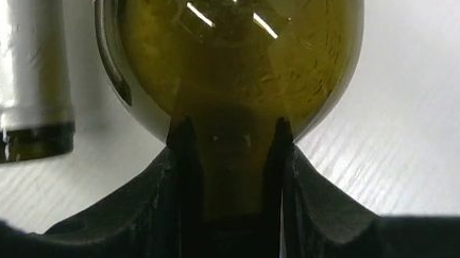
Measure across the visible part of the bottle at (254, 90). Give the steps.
Real span ~ 5.8 cm
Opposite edges: (116, 90), (342, 90)
Span in the image = 342 - 116 = 226 px
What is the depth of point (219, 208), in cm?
10.4
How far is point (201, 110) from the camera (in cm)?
9.8
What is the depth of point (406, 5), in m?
0.19
